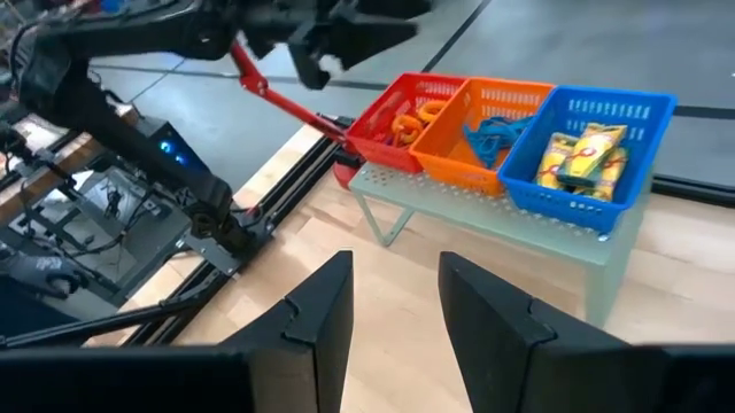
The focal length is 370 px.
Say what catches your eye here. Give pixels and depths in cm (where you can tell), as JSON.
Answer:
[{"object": "shelf", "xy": [482, 212], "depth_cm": 41.6}, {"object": "red basket", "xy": [379, 142]}, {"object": "blue basket", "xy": [569, 189]}, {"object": "orange basket", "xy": [459, 158]}]

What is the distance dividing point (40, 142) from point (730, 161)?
2.868 m

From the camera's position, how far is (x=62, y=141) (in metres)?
1.586

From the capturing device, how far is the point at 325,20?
359mm

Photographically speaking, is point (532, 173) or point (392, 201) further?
point (392, 201)

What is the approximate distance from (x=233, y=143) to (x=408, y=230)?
260.7 centimetres

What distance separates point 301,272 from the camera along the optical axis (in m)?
0.656

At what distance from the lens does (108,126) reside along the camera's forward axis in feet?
1.695

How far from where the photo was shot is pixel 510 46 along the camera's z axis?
2.495m

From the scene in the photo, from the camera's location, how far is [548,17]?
2569 millimetres

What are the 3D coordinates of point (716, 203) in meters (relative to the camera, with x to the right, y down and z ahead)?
(0.456, -0.001, 0.480)

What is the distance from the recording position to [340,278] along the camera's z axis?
8.5 centimetres

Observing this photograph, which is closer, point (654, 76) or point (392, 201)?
point (392, 201)

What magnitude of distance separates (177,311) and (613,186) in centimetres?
67.1

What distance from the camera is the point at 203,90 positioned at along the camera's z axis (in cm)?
399.0

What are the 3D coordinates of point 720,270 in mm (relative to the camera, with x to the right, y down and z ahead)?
(415, 77, 432)

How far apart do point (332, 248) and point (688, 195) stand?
0.533 metres

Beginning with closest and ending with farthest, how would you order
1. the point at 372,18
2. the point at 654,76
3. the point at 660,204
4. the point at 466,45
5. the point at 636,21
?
the point at 372,18
the point at 660,204
the point at 654,76
the point at 636,21
the point at 466,45
